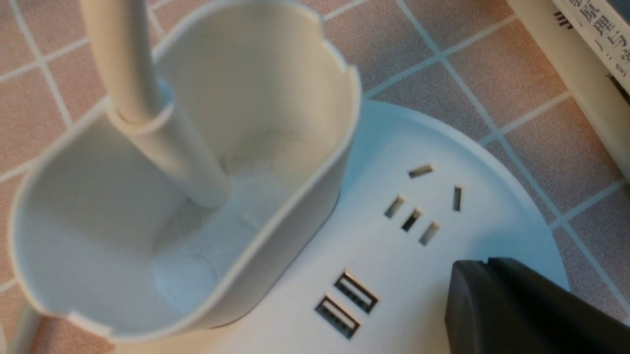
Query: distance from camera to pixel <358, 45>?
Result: ~17.2 centimeters
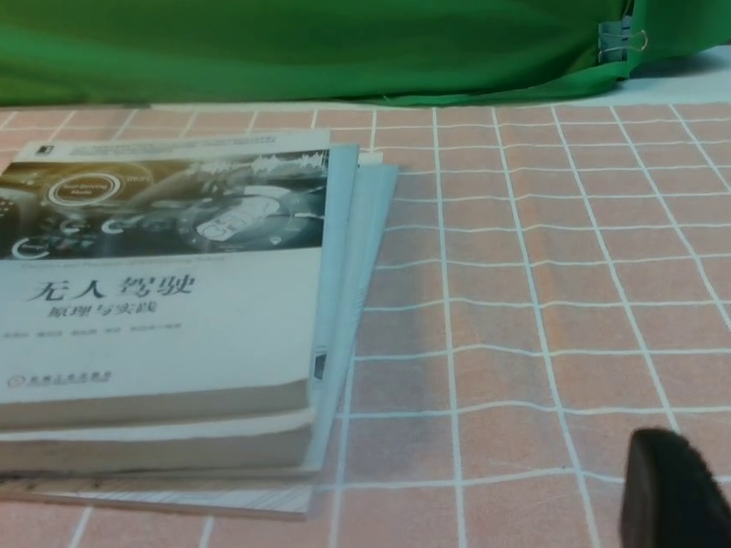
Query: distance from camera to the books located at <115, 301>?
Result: ~33.0 centimeters
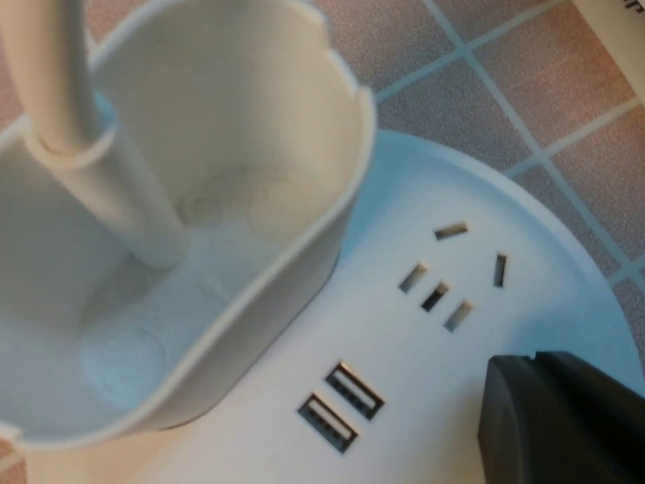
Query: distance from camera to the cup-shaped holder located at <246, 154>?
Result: ~12.4 centimeters
